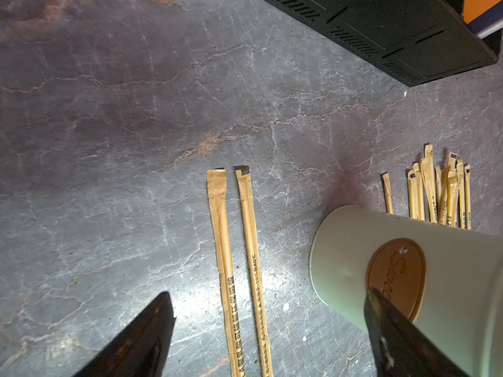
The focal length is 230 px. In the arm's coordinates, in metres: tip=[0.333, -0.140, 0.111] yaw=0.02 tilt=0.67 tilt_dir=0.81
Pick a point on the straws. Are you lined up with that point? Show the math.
Straws: pixel (222, 238)
Spot straight below the gripper: (207, 238)
Gap right in the image ≈ 0.012 m
Gap up in the image ≈ 0.000 m
Image right, in the arm's axes = (cos(yaw), sin(yaw)) = (cos(0.02), sin(0.02)) = (1.000, 0.020)
Image up, in the arm's axes = (-sin(yaw), cos(yaw)) = (-0.020, 1.000)
Move = gap right × image right + gap up × image up = 0.012 × (1.000, 0.020) + 0.000 × (-0.020, 1.000) = (0.012, 0.000) m
Target = tip + move = (0.333, -0.140) + (0.012, 0.000) = (0.345, -0.140) m
Length of the move = √(0.012² + 0.000²) = 0.012 m
Lined up (within 0.02 m)? 0.012 < 0.02, so yes
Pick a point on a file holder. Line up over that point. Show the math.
File holder: pixel (385, 16)
Spot straight below the gripper: (207, 238)
Gap right in the image ≈ 0.139 m
Gap up in the image ≈ 0.174 m
Image right, in the arm's axes = (cos(yaw), sin(yaw)) = (cos(0.02), sin(0.02)) = (1.000, 0.020)
Image up, in the arm's axes = (-sin(yaw), cos(yaw)) = (-0.020, 1.000)
Move = gap right × image right + gap up × image up = 0.139 × (1.000, 0.020) + 0.174 × (-0.020, 1.000) = (0.136, 0.177) m
Target = tip + move = (0.333, -0.140) + (0.136, 0.177) = (0.469, 0.037) m
Length of the move = √(0.136² + 0.177²) = 0.223 m
Already lined up (within 0.02 m)? 0.223 ≥ 0.02, so no
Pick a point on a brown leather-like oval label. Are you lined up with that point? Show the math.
Brown leather-like oval label: pixel (399, 272)
Spot straight below the gripper: (207, 238)
Gap right in the image ≈ 0.110 m
Gap up in the image ≈ -0.015 m
Image right, in the arm's axes = (cos(yaw), sin(yaw)) = (cos(0.02), sin(0.02)) = (1.000, 0.020)
Image up, in the arm's axes = (-sin(yaw), cos(yaw)) = (-0.020, 1.000)
Move = gap right × image right + gap up × image up = 0.110 × (1.000, 0.020) + (-0.015) × (-0.020, 1.000) = (0.110, -0.013) m
Target = tip + move = (0.333, -0.140) + (0.110, -0.013) = (0.443, -0.153) m
Length of the move = √(0.110² + (-0.013)²) = 0.111 m
Lined up (within 0.02 m)? 0.111 ≥ 0.02, so no
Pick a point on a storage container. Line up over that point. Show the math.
Storage container: pixel (467, 287)
Spot straight below the gripper: (207, 238)
Gap right in the image ≈ 0.116 m
Gap up in the image ≈ -0.011 m
Image right, in the arm's axes = (cos(yaw), sin(yaw)) = (cos(0.02), sin(0.02)) = (1.000, 0.020)
Image up, in the arm's axes = (-sin(yaw), cos(yaw)) = (-0.020, 1.000)
Move = gap right × image right + gap up × image up = 0.116 × (1.000, 0.020) + (-0.011) × (-0.020, 1.000) = (0.116, -0.009) m
Target = tip + move = (0.333, -0.140) + (0.116, -0.009) = (0.449, -0.149) m
Length of the move = √(0.116² + (-0.009)²) = 0.116 m
Already lined up (within 0.02 m)? 0.116 ≥ 0.02, so no
